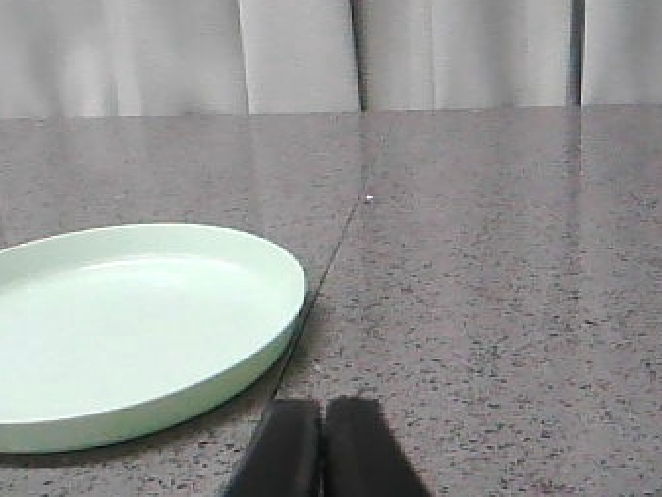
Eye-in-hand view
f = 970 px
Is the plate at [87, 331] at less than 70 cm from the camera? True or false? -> true
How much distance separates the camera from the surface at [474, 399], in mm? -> Looks like 369 mm.
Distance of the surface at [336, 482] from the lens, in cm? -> It's roughly 9.5 cm from the lens.
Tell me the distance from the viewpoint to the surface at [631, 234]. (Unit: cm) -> I'd say 50.2 cm.
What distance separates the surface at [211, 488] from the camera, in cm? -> Approximately 32.0 cm.
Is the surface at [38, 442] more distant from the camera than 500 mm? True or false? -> false
